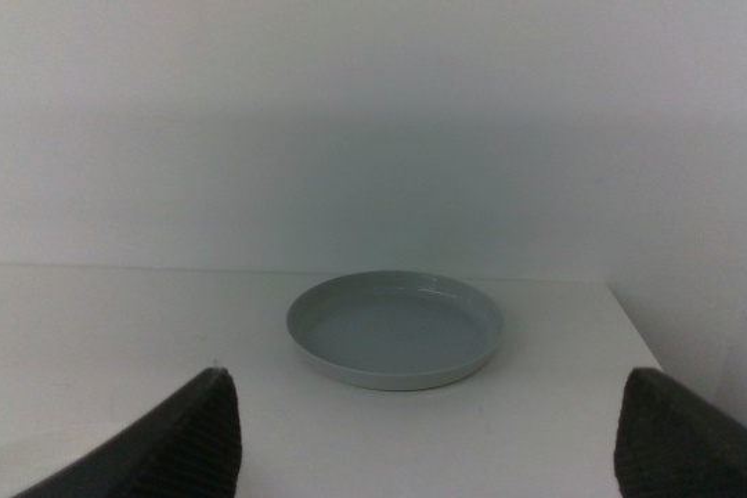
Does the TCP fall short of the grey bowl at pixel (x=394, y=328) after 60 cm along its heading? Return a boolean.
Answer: false
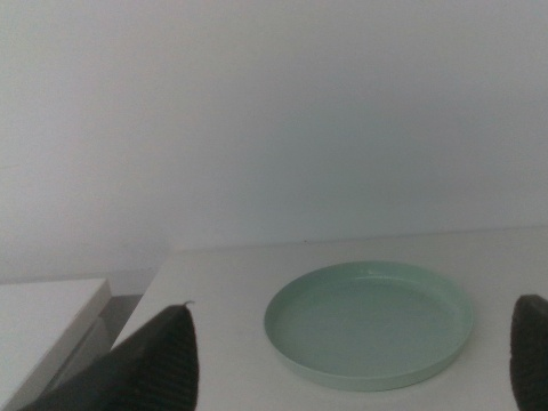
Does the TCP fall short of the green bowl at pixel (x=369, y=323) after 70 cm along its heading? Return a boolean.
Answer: false
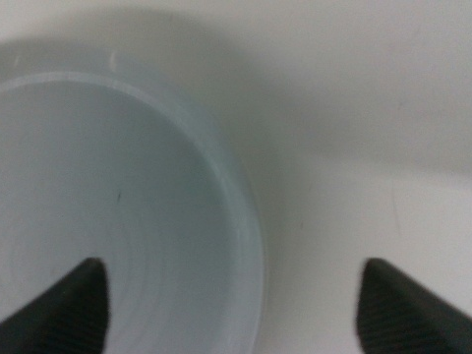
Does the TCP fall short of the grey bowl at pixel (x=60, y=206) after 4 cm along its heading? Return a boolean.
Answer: true
